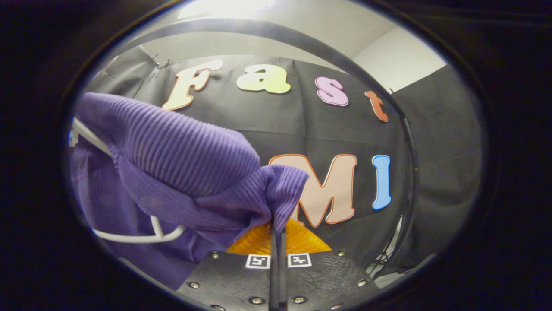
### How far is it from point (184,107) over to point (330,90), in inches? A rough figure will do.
28 in

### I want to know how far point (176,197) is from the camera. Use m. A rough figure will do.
0.08 m

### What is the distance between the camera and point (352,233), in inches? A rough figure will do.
17 in

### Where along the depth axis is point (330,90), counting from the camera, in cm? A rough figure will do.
62 cm

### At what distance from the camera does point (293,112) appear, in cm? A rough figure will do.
50 cm

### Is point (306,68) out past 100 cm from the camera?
nope

